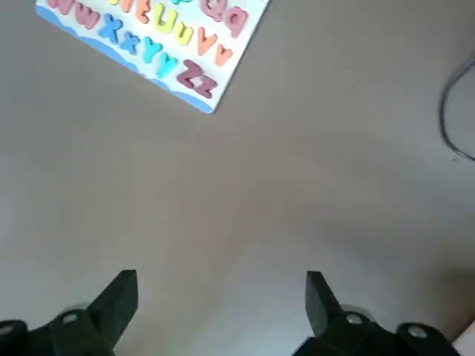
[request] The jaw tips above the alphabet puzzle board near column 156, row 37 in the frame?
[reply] No.
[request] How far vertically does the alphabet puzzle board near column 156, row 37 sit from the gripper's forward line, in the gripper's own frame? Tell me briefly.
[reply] Go 8.5 inches up.
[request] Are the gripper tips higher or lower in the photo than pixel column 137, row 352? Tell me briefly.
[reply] In the photo, the gripper tips appear higher than pixel column 137, row 352.
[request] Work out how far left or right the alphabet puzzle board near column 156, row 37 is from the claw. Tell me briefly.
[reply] 4.3 inches to the left.
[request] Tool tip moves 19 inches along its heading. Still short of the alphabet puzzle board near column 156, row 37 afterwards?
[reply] no
